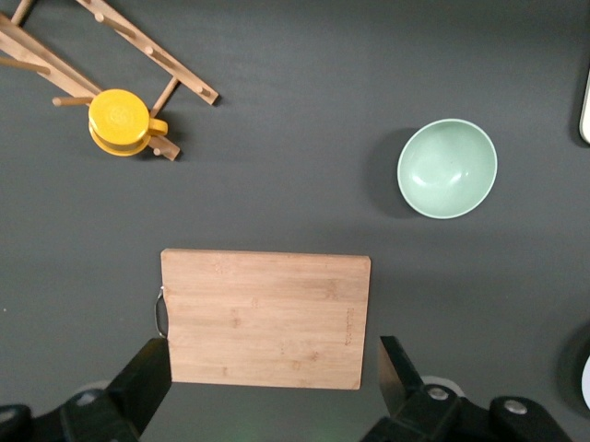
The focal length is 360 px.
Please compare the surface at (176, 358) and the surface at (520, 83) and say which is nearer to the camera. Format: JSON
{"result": "surface at (520, 83)"}
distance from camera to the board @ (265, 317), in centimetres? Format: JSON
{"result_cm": 58.6}
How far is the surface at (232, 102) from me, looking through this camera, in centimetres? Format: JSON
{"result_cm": 52.0}
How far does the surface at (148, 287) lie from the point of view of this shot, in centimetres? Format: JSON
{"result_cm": 59.1}
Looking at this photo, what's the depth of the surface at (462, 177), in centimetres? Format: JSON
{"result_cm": 52.0}
